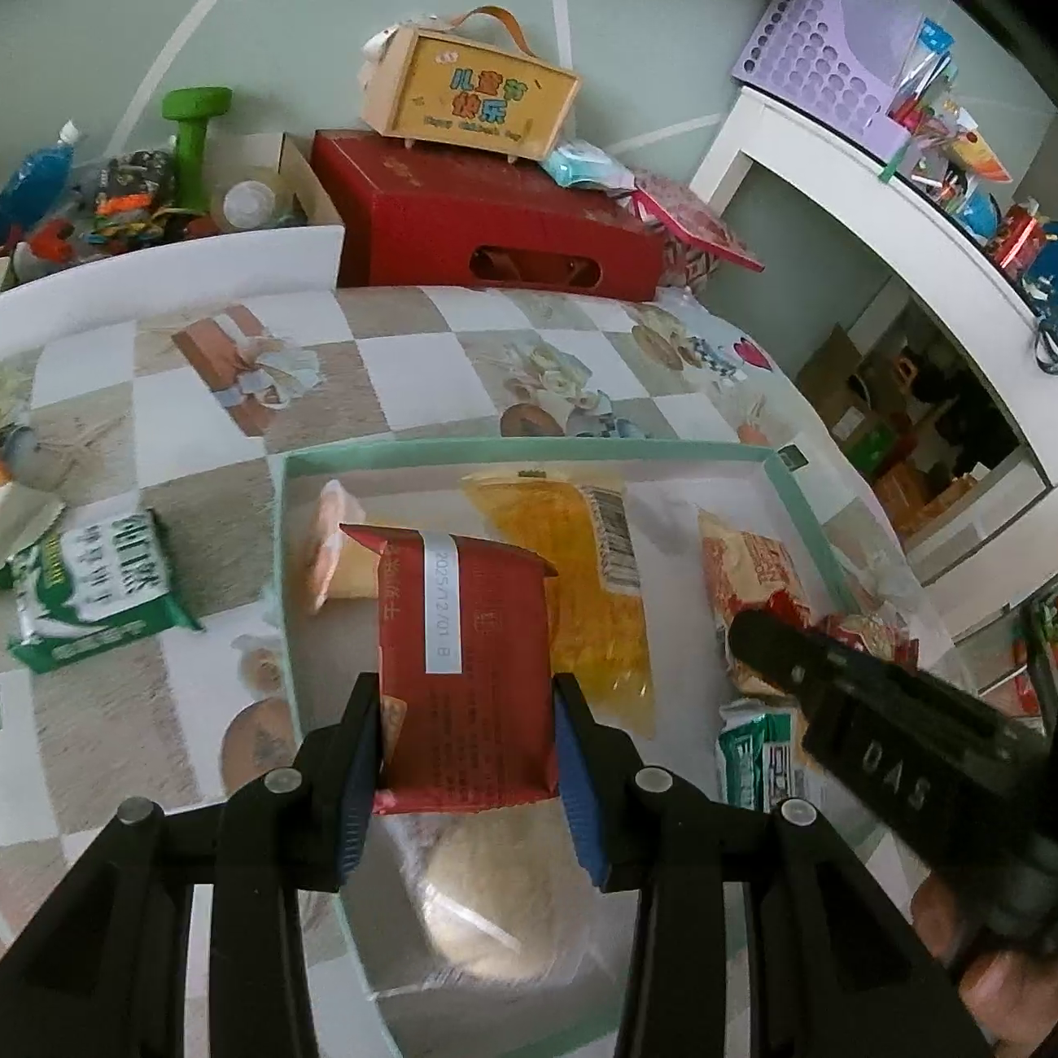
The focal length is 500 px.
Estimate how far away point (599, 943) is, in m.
0.14
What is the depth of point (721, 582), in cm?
21.2
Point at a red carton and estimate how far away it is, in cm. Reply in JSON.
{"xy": [488, 220], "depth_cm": 35.4}
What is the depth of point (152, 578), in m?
0.15
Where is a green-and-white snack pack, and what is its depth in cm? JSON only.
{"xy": [97, 594], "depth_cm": 13.9}
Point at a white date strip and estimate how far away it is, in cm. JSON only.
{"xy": [443, 606], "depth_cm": 11.5}
